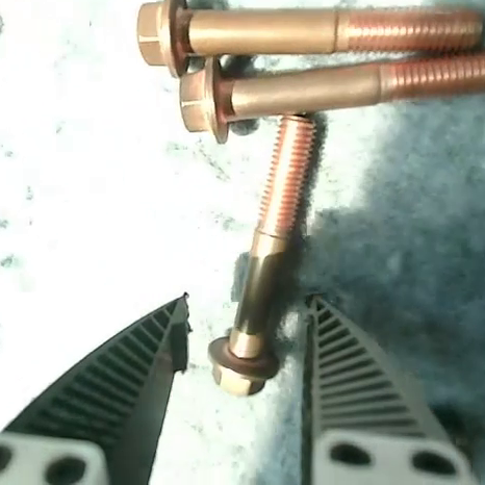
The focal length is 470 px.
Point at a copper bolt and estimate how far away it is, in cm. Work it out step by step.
Pixel: (175, 32)
Opposite edges: (138, 28), (427, 50)
Size in the image = sqrt((427 - 138)^2 + (50 - 28)^2) = 290 px
Physical size: about 6.5 cm
Depth = focal length * physical size / size in the image = 470 * 6.5 / 290 = 10.5 cm
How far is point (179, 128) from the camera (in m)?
0.128
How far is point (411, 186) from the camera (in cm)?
11.6
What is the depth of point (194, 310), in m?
0.143
